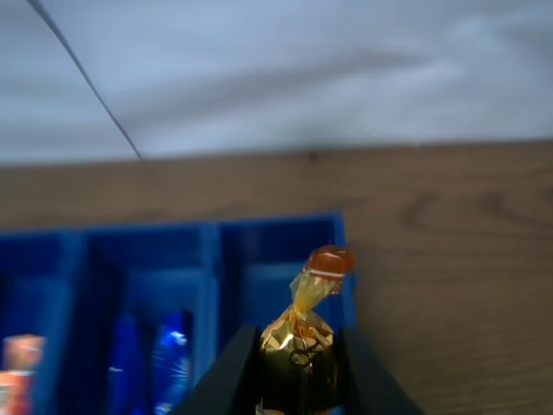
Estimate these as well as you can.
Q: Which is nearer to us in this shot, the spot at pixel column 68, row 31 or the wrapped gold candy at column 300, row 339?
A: It's the wrapped gold candy at column 300, row 339.
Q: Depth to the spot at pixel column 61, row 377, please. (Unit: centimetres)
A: Approximately 24.9 centimetres.
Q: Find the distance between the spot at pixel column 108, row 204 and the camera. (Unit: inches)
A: That's 15.7 inches.
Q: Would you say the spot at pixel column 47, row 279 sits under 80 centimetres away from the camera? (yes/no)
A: Yes.
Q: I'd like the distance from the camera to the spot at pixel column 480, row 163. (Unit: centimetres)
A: 40.4 centimetres from the camera.
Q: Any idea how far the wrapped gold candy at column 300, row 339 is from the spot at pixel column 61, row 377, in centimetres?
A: Close to 23.4 centimetres.
